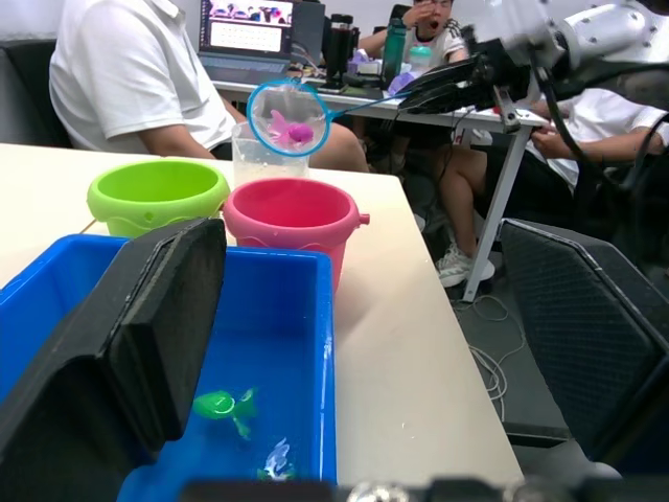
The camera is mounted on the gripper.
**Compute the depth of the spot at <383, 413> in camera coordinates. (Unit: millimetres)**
About 276 mm.

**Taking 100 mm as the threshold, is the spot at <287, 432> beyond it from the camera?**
Yes.

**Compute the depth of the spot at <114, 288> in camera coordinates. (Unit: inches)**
About 2.4 in.

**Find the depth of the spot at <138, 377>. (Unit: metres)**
About 0.060 m.

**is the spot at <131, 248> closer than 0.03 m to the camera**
No.

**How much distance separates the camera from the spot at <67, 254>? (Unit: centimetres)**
About 27.3 cm.

